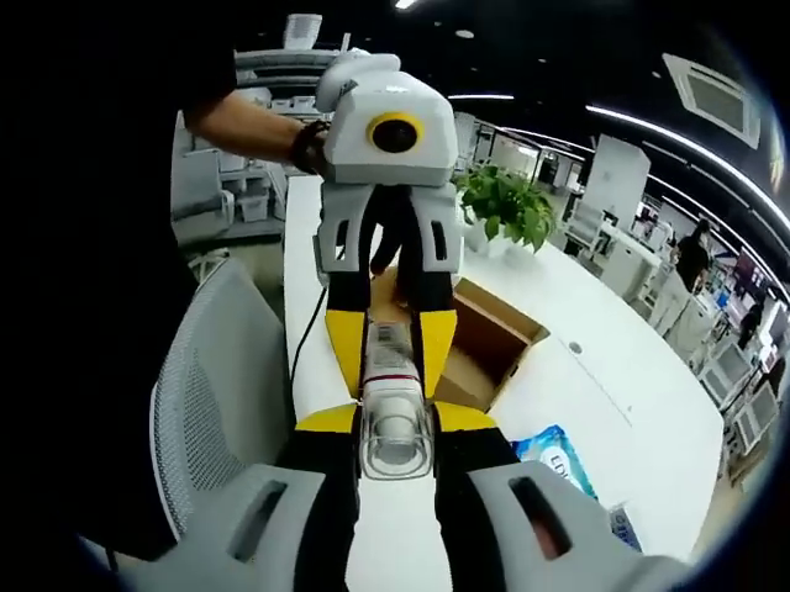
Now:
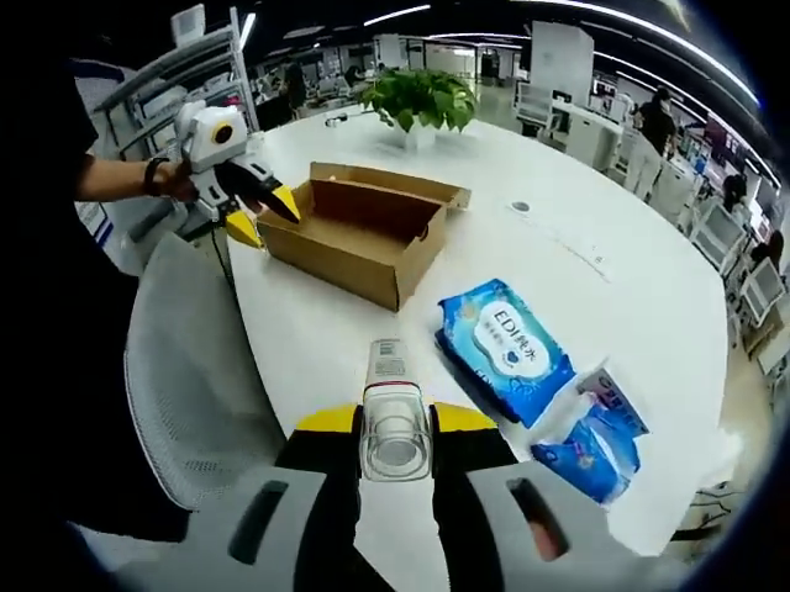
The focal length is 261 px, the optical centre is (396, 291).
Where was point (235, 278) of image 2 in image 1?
[287, 336]
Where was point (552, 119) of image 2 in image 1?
[597, 241]
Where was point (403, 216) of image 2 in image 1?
[483, 339]
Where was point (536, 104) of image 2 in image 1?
[585, 222]
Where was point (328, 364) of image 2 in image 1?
hidden
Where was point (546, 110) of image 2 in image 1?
[593, 231]
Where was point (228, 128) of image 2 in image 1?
moved
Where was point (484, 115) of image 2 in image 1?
hidden
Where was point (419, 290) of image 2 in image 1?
hidden
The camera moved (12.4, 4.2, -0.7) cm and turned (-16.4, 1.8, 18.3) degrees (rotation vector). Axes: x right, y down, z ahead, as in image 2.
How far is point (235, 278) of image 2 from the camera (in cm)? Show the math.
Match in image 1: (287, 336)
Lens distortion: too large to triangulate
Depth by eye ≈ 43.8 cm
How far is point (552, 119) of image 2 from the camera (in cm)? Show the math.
Match in image 1: (597, 241)
Lens distortion: too large to triangulate
Depth by eye ≈ 214.1 cm
